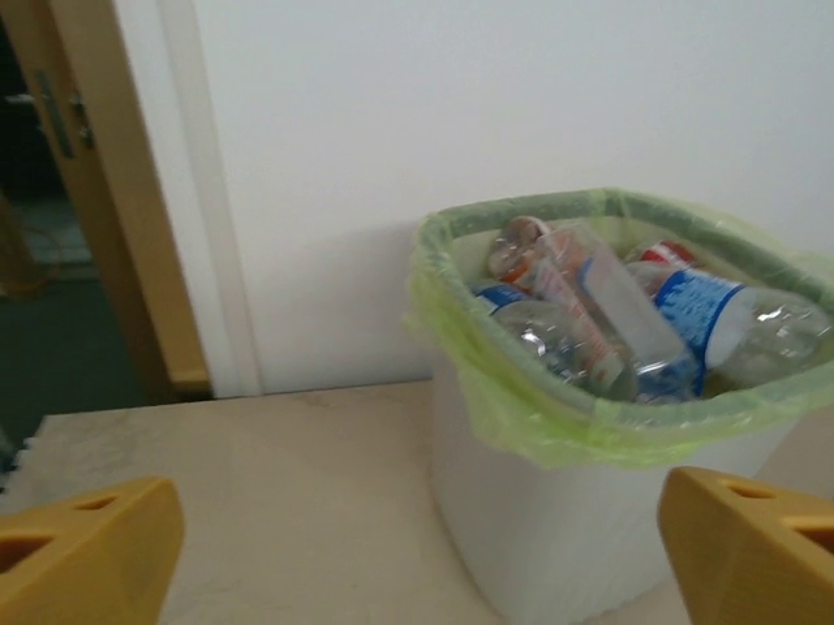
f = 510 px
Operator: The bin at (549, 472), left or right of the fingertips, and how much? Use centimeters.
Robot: That's 7.0 cm right.
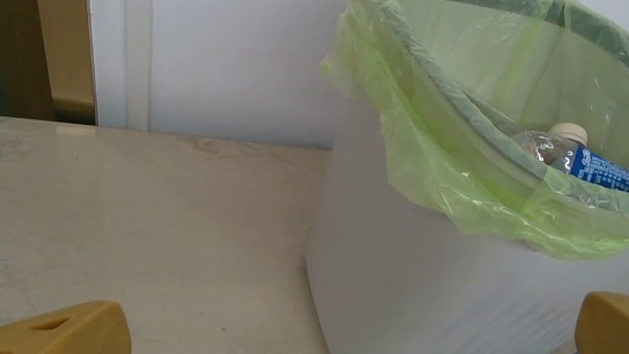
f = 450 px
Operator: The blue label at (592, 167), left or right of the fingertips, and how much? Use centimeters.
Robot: That's 16.4 cm right.
